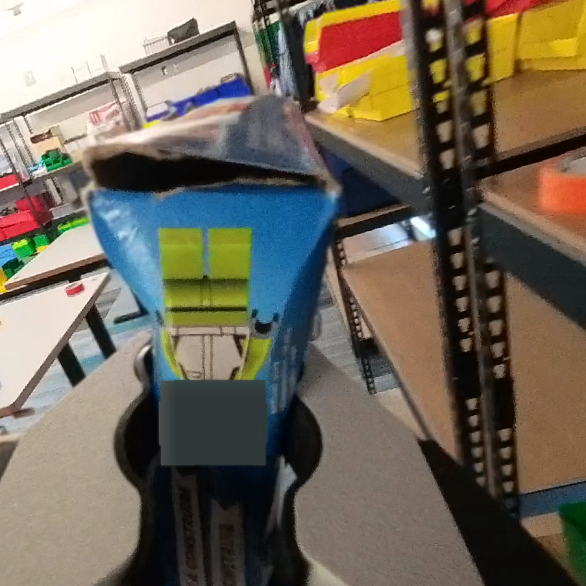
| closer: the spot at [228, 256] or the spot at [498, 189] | the spot at [228, 256] |
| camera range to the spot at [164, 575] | 12.2 centimeters |
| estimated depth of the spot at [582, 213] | 42.8 centimeters |
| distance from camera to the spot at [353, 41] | 148.5 centimeters |
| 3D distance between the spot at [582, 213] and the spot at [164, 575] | 40.7 centimeters |
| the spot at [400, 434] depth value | 9.5 centimeters |
